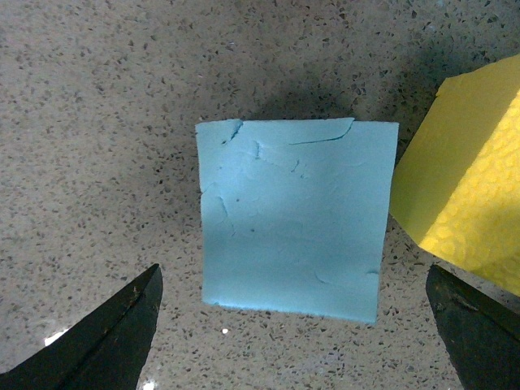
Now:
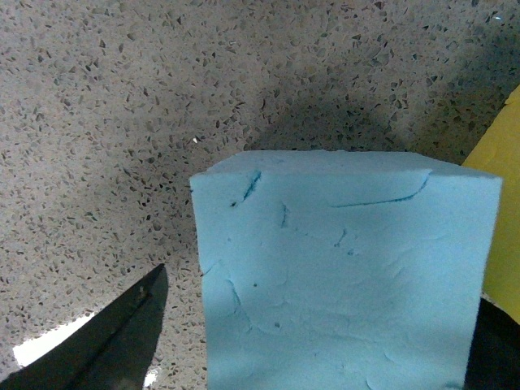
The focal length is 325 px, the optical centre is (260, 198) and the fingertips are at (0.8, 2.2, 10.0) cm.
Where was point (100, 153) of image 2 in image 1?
[125, 128]
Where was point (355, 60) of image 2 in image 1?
[325, 57]
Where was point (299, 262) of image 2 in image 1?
[267, 183]
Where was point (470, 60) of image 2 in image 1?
[411, 58]
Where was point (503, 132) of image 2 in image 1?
[435, 113]
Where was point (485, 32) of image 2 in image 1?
[422, 37]
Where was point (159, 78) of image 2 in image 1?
[174, 70]
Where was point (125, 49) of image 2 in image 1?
[148, 47]
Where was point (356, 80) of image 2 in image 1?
[325, 72]
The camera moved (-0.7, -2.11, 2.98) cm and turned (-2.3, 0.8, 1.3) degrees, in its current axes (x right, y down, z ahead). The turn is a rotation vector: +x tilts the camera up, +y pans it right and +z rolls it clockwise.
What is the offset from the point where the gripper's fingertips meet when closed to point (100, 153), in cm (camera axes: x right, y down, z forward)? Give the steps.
Same point in image 1: (125, 128)
Lens distortion: small
With the camera's turn undone = (125, 128) rotated by (2.3, -0.8, -1.3) degrees = (117, 117)
Shift in y = 117 - 153 = -36 px
Pixels from centre = 117 - 198 = -81 px
Depth = (focal length · move down - pixels from centre · move ahead) / shift = (325 · (-2.11) - (-81) · 2.98) / (-36) = (-685.75 - (-241.38)) / (-36) = -444.37 / (-36) = 12.3 cm
Right of the camera = (x - centre x) · depth / focal length = (100 - 260) · 12.3 / 325 = -6.1 cm
Down from the camera = (y - centre y) · depth / focal length = (153 - 198) · 12.3 / 325 = -1.7 cm
Offset = (right, down, depth) - fingertips = (-6.1, -1.7, 12.3) - (0.8, 2.2, 10.0) = (-6.9, -3.9, 2.3) cm
Between the fingers? no
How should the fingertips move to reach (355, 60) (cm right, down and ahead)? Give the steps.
Same point in image 1: (325, 57)
Lens distortion: small
With the camera's turn undone = (325, 57) rotated by (2.3, -0.8, -1.3) degrees = (318, 40)
Shift in x = 318 - 355 = -37 px
Pixels from centre = 318 - 260 = 58 px
Depth = (focal length · move right - pixels from centre · move ahead) / shift = (325 · (-0.7) - 58 · 2.98) / (-37) = (-227.5 - 172.84) / (-37) = -400.34 / (-37) = 10.8 cm
Right of the camera = (x - centre x) · depth / focal length = (355 - 260) · 10.8 / 325 = 3.2 cm
Down from the camera = (y - centre y) · depth / focal length = (60 - 198) · 10.8 / 325 = -4.6 cm
Offset = (right, down, depth) - fingertips = (3.2, -4.6, 10.8) - (0.8, 2.2, 10.0) = (2.4, -6.8, 0.8) cm
Between the fingers? no
